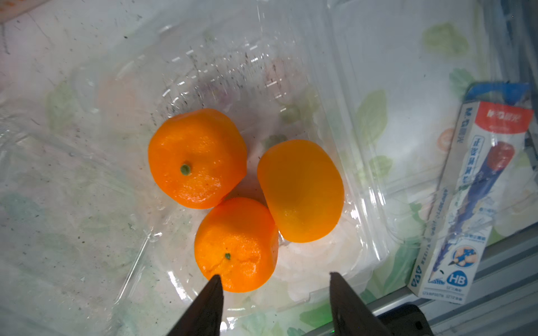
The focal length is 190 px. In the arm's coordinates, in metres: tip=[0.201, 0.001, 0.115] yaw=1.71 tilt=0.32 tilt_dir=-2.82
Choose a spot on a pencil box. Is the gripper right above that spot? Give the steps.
Pencil box: pixel (471, 203)
Spot straight below the gripper: (276, 228)
Gap right in the image ~ 0.179 m
Gap up in the image ~ 0.012 m
Image right, in the arm's axes = (cos(yaw), sin(yaw)) = (cos(1.71), sin(1.71)) = (-0.139, 0.990)
Image up, in the arm's axes = (-sin(yaw), cos(yaw)) = (-0.990, -0.139)
Move = gap right * image right + gap up * image up = 0.179 * (-0.139, 0.990) + 0.012 * (-0.990, -0.139) = (-0.037, 0.176) m
New position = tip + move = (0.201, 0.001) + (-0.037, 0.176) = (0.164, 0.177) m
Length of the move = sqrt((-0.037)**2 + 0.176**2) = 0.180 m
Lined up (within 0.02 m)? 0.180 >= 0.02, so no
